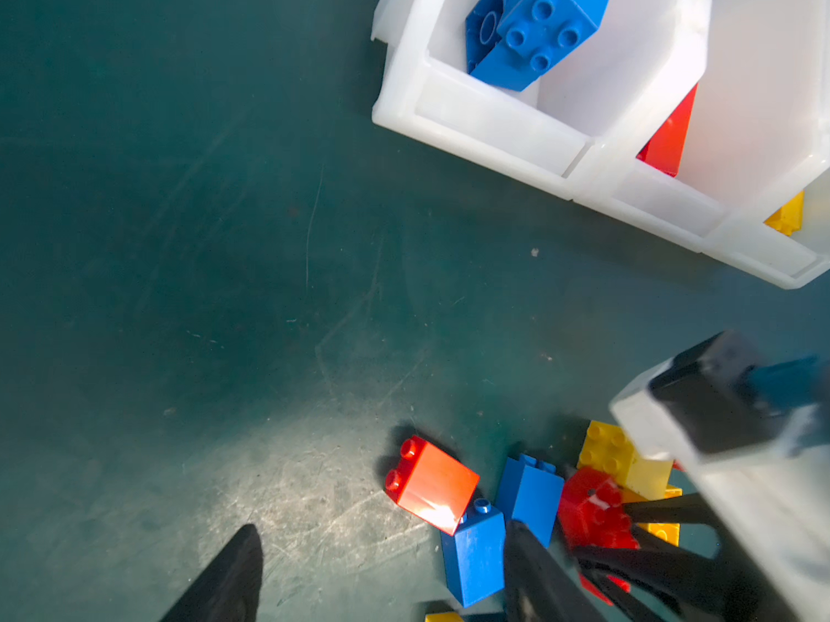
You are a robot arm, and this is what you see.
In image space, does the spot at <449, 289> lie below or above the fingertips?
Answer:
above
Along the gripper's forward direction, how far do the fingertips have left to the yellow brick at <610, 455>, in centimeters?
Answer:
around 10.0 cm
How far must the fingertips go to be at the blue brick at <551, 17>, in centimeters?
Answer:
around 19.3 cm
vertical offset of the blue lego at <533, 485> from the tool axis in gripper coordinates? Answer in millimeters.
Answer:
down 86 mm
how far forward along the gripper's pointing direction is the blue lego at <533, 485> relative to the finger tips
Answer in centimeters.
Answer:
around 8.3 cm
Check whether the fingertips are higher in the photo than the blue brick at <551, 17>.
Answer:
no
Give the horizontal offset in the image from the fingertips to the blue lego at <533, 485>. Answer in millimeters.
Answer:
right 86 mm
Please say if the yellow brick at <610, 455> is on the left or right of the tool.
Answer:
right
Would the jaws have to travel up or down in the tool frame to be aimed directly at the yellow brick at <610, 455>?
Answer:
down
